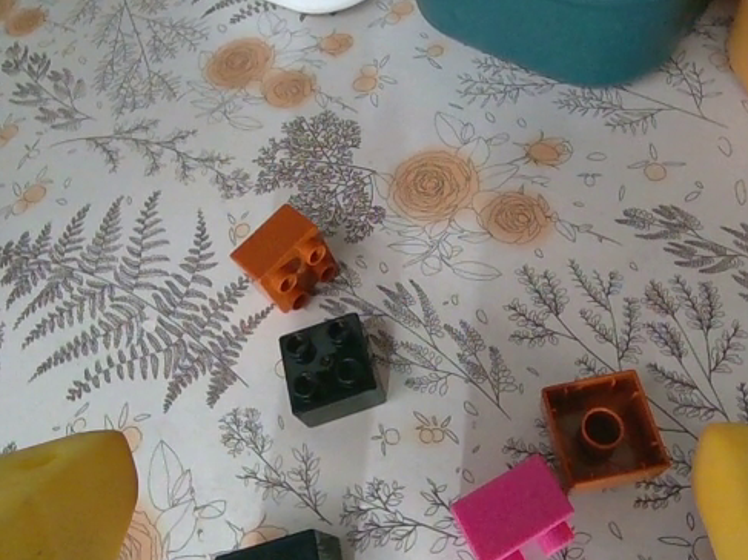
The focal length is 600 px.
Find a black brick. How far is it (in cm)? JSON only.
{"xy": [330, 368], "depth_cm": 21.7}
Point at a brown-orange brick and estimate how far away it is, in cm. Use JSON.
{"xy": [605, 428], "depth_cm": 19.2}
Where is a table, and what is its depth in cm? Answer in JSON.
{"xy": [111, 63], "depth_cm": 36.1}
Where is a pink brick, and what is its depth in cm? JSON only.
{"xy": [513, 514], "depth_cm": 17.2}
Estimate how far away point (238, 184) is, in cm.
29.5
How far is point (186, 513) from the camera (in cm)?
21.7
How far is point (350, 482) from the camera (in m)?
0.214
